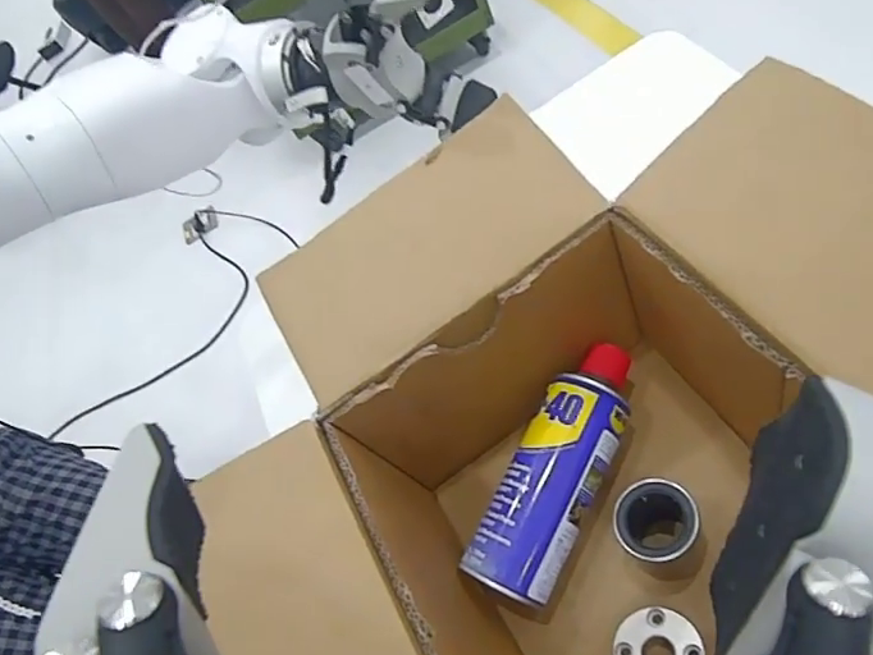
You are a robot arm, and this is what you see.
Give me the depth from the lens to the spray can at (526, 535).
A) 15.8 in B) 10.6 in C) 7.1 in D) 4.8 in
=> A
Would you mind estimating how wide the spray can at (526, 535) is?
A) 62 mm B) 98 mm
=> A
